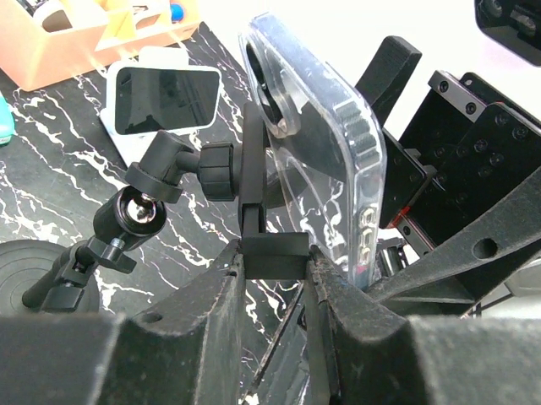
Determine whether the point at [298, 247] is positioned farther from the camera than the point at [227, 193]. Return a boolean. False
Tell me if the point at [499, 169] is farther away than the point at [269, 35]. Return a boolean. True
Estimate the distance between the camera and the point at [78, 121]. 430 mm
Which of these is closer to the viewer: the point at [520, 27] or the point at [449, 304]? The point at [520, 27]
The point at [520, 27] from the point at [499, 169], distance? 60 mm
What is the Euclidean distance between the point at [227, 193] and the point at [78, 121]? 342 mm
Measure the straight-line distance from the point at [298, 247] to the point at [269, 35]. 71 mm
